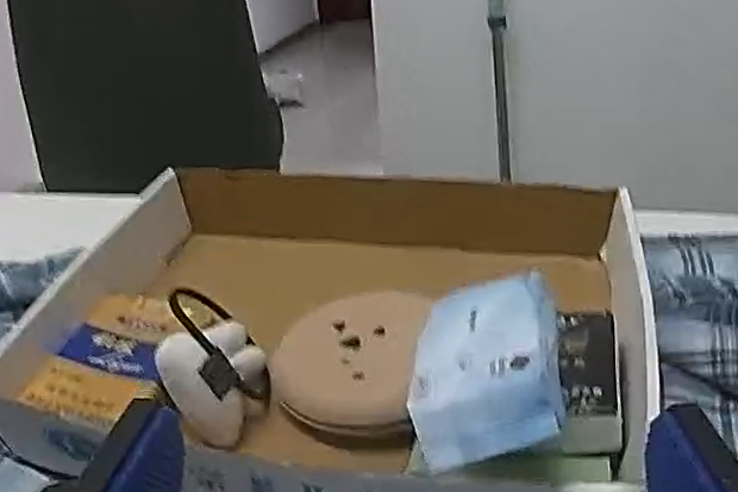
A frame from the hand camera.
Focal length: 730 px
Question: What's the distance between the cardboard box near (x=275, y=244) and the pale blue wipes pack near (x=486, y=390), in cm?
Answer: About 21.5 cm, straight-line.

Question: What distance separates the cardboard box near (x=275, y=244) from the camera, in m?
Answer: 0.390 m from the camera.

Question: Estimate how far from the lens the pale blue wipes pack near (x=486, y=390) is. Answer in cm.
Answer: The pale blue wipes pack near (x=486, y=390) sits about 19.9 cm away.

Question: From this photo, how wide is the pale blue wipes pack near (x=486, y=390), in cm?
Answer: 4.4 cm, roughly.

